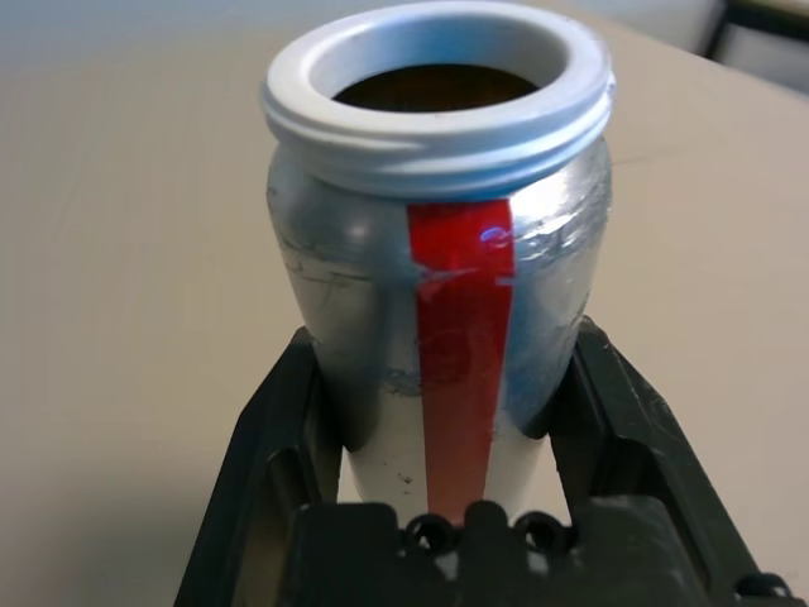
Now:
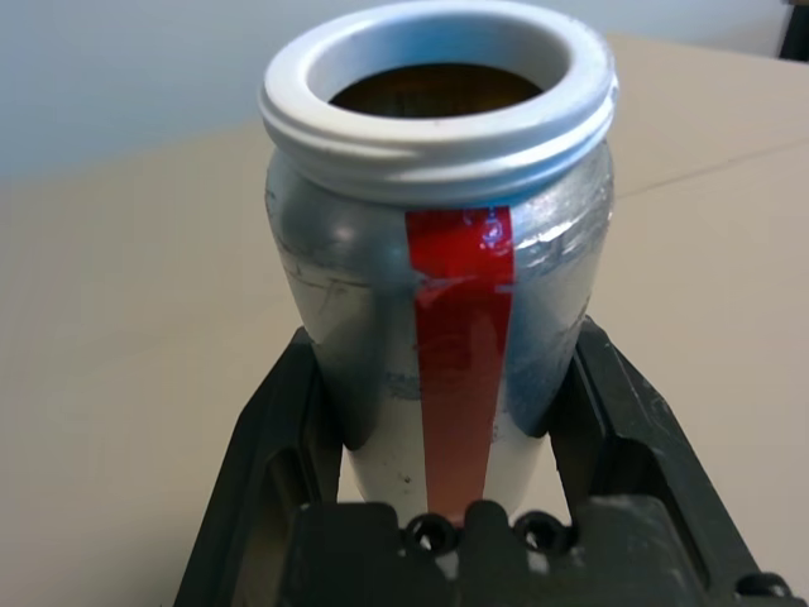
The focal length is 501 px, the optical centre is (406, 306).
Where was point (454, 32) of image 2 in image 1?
moved
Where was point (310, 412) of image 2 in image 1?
on the gripper
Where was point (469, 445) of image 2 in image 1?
on the gripper
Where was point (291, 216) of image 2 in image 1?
on the gripper
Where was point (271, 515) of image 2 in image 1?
on the gripper
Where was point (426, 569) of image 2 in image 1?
on the gripper
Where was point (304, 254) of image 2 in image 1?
on the gripper
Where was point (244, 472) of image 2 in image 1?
on the gripper
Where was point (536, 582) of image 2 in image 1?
on the gripper
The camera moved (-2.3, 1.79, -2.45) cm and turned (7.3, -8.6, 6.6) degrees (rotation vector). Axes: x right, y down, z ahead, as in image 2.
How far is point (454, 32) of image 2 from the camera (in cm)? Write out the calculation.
In image 1: it moved, so can't triangulate
Depth ≈ 7.5 cm
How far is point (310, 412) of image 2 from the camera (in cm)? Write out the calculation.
In image 1: it moves with the camera, so can't triangulate
Depth ≈ 8.2 cm
